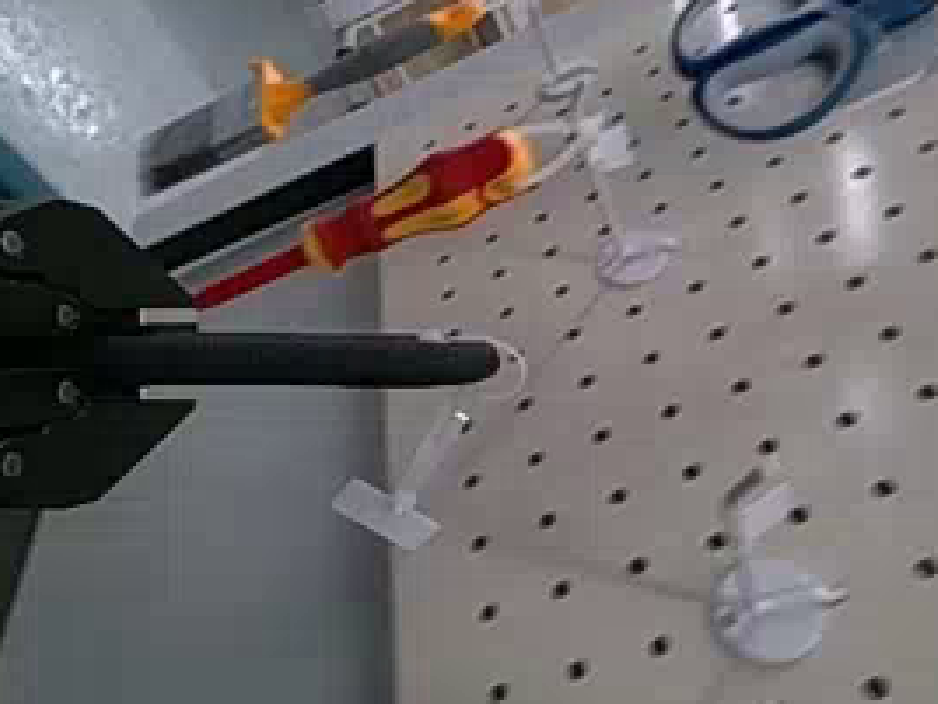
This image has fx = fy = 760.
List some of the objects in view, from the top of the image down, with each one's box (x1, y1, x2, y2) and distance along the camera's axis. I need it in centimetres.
- red yellow screwdriver: [196, 130, 536, 308]; 29.8 cm
- white plastic hook: [588, 168, 682, 287]; 35.5 cm
- white plastic hook: [710, 469, 847, 665]; 23.9 cm

